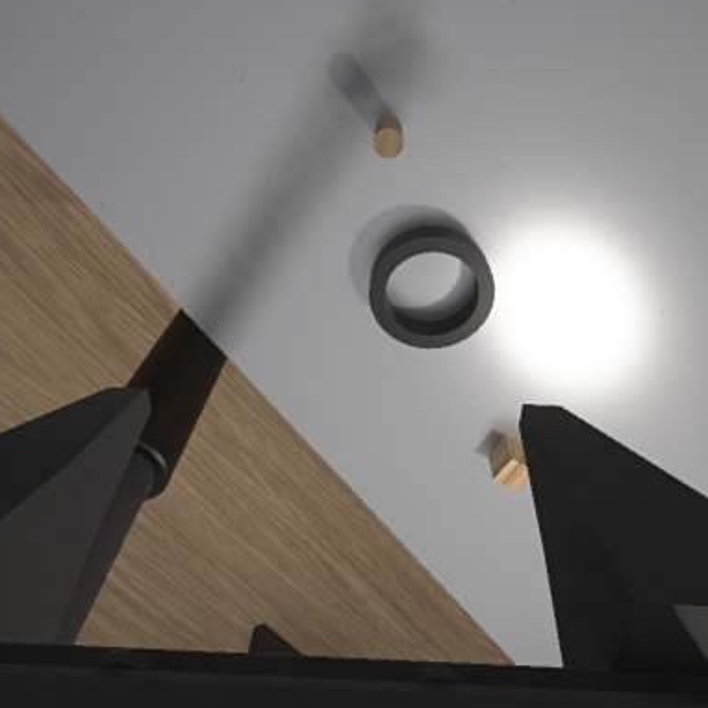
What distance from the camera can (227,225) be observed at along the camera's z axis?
1.445 feet

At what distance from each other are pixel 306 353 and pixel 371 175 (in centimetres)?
17.5

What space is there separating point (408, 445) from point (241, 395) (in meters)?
1.08

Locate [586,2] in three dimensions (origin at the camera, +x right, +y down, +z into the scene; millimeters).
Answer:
(155, -234, 334)

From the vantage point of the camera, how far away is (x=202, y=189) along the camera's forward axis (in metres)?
0.42

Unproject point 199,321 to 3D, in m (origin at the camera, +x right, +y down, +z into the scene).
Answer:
(-0.136, -0.031, 0.493)

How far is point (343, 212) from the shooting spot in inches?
16.83

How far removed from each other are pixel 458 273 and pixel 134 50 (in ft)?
0.96

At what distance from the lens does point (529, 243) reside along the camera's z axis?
1.417 ft

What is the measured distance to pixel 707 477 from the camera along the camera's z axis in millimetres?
560

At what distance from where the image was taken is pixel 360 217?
429 millimetres

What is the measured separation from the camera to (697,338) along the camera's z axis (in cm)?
47.1

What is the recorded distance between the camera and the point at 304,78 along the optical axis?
1.226ft
